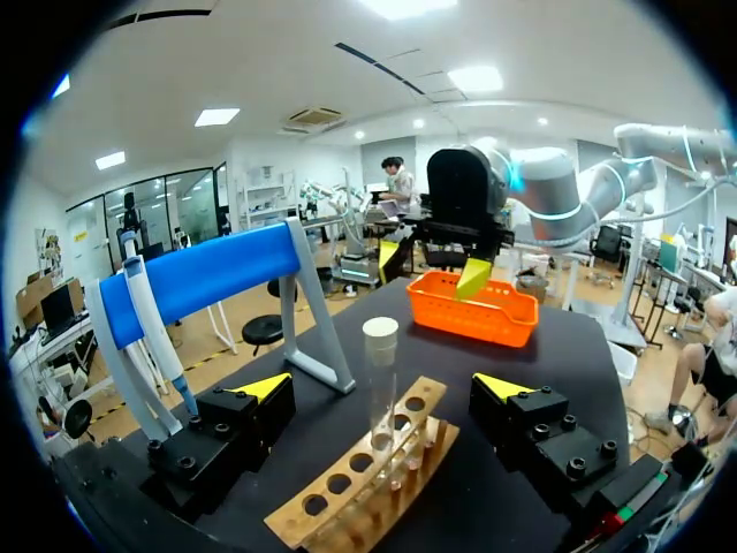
Distance (the surface at [583, 303], the surface at [521, 145]): 3.62 metres
Euclidean distance the surface at [442, 138] to the surface at [457, 158]: 5.70 metres
nearer the camera, the surface at [451, 219] or the surface at [521, 145]: The surface at [451, 219]
far object the surface at [583, 303] vs the surface at [375, 296]: The surface at [583, 303]
measured depth of the surface at [442, 138]: 4.69 metres
